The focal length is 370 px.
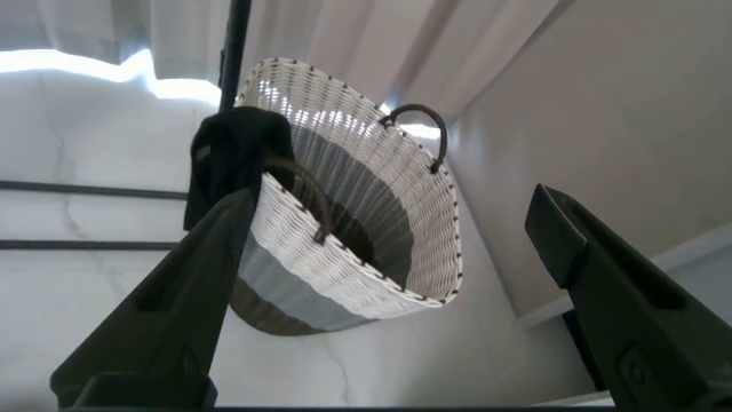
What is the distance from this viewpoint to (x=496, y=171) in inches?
51.19

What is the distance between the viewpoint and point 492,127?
1331 millimetres

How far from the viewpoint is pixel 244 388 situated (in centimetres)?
76.5

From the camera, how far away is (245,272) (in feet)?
2.272

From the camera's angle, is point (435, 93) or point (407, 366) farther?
point (435, 93)

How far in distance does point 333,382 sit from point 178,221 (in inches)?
20.92

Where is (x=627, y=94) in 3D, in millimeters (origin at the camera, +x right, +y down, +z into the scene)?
(701, -288, 975)

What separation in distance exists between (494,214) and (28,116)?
1344mm

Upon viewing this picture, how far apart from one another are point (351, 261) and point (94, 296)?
591 mm

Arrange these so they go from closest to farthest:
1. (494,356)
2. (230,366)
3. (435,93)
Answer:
(230,366)
(494,356)
(435,93)

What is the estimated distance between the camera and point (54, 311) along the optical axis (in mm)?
708

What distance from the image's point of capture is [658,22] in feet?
3.045

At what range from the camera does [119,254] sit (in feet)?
2.647

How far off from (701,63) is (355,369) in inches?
42.32

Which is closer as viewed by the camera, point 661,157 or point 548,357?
point 661,157

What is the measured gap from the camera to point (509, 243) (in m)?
1.221

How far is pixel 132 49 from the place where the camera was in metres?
0.987

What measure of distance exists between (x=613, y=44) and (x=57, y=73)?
149.3 cm

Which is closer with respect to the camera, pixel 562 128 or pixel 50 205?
pixel 50 205

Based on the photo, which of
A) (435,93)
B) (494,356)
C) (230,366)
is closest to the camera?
(230,366)

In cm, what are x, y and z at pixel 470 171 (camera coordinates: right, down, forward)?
(40.3, -12.0, 139.3)

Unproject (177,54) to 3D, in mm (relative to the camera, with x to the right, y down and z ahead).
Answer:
(-503, -403, 1000)

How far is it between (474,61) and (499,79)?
0.468 feet
